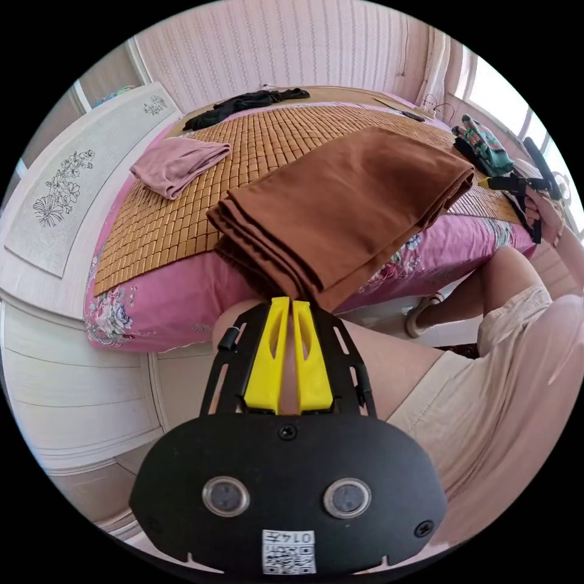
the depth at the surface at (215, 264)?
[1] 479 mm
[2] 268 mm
2
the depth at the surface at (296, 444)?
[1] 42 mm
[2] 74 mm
1
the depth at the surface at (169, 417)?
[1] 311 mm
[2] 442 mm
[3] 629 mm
3
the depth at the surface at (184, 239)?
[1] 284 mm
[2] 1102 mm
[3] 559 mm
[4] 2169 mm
1
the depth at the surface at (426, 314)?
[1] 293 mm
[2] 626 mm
2
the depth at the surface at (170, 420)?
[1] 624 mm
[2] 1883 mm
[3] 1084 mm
1
